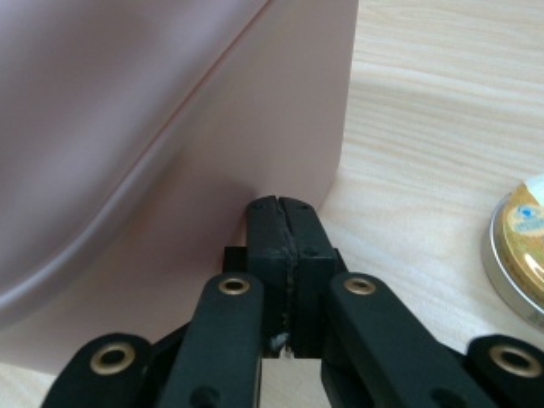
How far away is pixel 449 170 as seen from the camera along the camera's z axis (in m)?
0.20

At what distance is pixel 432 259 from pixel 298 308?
117mm

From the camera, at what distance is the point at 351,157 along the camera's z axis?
211mm

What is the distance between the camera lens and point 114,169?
6.0cm

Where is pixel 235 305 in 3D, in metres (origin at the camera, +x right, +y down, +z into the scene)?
(-0.007, 0.018, 0.066)

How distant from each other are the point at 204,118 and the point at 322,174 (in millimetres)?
112

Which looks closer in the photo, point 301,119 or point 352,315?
point 352,315

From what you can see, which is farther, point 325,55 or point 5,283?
point 325,55

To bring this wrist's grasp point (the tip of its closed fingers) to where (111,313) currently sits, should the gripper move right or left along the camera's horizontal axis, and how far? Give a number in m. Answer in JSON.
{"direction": "left", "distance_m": 0.034}

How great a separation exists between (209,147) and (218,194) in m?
0.01

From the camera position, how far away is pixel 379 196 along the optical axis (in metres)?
0.20

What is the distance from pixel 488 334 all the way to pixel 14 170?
17.2 cm

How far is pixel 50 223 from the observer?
58 millimetres

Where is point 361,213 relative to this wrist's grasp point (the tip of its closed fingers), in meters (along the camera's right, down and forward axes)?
(0.044, -0.002, 0.078)

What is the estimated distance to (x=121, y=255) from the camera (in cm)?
7.1

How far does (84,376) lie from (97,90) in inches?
1.69

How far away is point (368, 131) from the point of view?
0.22 meters

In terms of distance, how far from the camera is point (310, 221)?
0.09 metres

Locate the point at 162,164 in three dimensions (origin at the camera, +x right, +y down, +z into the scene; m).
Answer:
(-0.020, -0.007, 0.066)

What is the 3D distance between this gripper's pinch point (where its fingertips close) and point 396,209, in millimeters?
99

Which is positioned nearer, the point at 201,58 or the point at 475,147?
the point at 201,58

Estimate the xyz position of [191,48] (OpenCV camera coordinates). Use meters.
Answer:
(-0.013, -0.026, 0.060)

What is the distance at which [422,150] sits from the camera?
21.0 cm

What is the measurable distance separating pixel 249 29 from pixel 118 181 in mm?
36

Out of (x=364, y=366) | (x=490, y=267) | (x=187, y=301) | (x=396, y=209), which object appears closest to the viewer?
(x=364, y=366)

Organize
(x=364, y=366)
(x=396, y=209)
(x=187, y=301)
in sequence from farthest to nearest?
(x=396, y=209)
(x=187, y=301)
(x=364, y=366)

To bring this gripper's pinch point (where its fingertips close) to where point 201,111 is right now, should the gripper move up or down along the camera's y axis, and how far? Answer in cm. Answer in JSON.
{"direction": "up", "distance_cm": 2.3}
